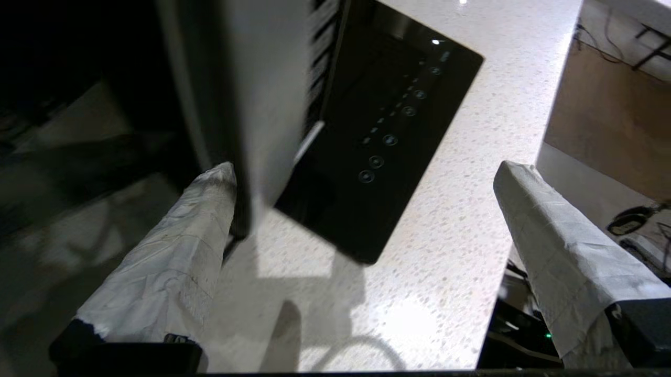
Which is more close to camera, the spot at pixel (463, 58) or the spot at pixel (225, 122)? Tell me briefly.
the spot at pixel (225, 122)
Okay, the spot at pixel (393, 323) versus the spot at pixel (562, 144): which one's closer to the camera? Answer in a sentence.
The closer one is the spot at pixel (393, 323).
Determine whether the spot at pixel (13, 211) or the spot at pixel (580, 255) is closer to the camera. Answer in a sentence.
That would be the spot at pixel (580, 255).
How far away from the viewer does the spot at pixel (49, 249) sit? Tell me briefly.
Close to 24.0 centimetres.
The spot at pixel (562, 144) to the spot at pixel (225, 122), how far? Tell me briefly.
~170.0 centimetres
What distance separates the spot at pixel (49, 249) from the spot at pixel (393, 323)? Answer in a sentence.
It comes to 25.5 centimetres.
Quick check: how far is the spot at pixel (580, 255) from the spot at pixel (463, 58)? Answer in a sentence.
My estimate is 36.9 centimetres.
